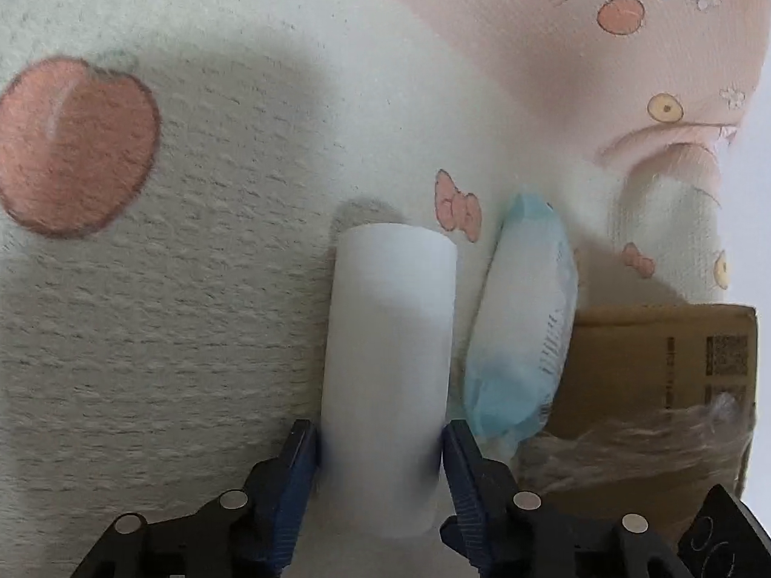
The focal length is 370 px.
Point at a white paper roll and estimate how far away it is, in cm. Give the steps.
Pixel: (394, 285)
Endpoints: (324, 374), (447, 385)
Apparent span = √((447 - 324)² + (385 - 374)²) = 123 px
Physical span ≈ 3.9 cm
Distance = focal length · physical span / apparent span = 370 · 3.9 / 123 = 11.7 cm
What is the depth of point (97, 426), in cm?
7.1
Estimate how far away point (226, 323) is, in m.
0.10
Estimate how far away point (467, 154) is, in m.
0.21
